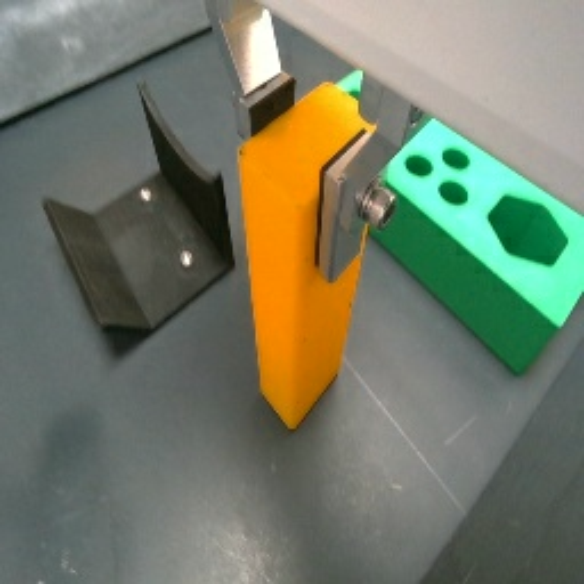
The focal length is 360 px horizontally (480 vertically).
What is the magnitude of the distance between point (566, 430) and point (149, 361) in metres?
0.274

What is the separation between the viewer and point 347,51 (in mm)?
80

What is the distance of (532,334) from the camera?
22.8 centimetres

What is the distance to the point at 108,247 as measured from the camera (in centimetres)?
30.1

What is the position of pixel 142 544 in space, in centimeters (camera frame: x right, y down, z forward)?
(-8.4, 11.2, 20.8)

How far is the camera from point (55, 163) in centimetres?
36.7

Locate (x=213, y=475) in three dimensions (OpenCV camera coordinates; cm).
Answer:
(-4.6, 8.7, 22.5)

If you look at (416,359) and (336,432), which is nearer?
(336,432)

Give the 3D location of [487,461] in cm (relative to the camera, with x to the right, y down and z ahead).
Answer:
(12.9, 8.2, 22.6)

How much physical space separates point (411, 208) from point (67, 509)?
0.275m

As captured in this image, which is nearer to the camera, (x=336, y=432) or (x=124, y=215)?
(x=336, y=432)

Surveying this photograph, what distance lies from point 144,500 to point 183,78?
1.207ft

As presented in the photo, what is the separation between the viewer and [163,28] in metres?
0.457

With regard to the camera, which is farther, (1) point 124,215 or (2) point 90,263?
(1) point 124,215

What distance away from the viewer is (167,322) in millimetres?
276

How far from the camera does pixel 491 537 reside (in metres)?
0.188

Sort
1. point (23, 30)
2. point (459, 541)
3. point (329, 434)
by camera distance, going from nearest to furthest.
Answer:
point (459, 541), point (329, 434), point (23, 30)

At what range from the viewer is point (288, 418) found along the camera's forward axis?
230 mm

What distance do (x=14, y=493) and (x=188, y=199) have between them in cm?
19.7

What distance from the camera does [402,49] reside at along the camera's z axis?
0.070 meters

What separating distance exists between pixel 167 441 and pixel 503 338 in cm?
23.7

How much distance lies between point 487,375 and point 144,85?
0.318m

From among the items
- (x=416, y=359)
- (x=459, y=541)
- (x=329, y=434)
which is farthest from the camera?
(x=416, y=359)
